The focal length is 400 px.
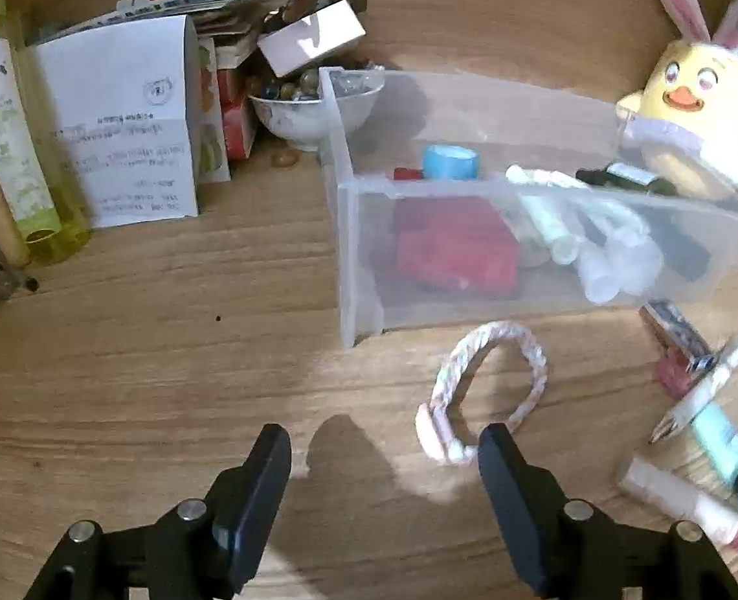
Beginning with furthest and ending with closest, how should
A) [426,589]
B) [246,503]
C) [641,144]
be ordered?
1. [641,144]
2. [426,589]
3. [246,503]

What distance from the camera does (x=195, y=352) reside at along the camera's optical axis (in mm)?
165

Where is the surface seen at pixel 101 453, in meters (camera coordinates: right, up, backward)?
(-0.110, -0.059, -0.127)

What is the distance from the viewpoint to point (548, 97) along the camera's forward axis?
9.68 inches

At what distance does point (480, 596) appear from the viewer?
0.322 ft

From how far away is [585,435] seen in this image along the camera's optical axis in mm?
140

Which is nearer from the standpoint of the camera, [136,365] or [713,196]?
[136,365]

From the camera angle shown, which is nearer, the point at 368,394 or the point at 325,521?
the point at 325,521

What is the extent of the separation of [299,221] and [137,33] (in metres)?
0.153

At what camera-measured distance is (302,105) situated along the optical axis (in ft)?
0.811

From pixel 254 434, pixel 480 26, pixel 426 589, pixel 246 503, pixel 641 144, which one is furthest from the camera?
pixel 480 26

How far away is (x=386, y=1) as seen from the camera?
279 mm

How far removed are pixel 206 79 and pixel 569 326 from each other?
0.263 metres

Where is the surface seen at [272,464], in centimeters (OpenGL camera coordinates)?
(-2.5, -4.1, -9.2)

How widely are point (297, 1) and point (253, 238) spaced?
17.1cm

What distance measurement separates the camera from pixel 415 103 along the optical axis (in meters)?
0.244

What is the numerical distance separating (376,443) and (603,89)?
441mm

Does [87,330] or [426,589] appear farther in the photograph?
[87,330]

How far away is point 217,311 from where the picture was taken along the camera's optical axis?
0.182 metres

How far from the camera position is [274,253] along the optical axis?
213 millimetres

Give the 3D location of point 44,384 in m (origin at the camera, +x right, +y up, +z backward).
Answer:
(-0.162, -0.037, -0.146)

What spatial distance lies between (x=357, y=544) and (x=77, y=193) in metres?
0.270

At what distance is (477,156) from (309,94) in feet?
0.404
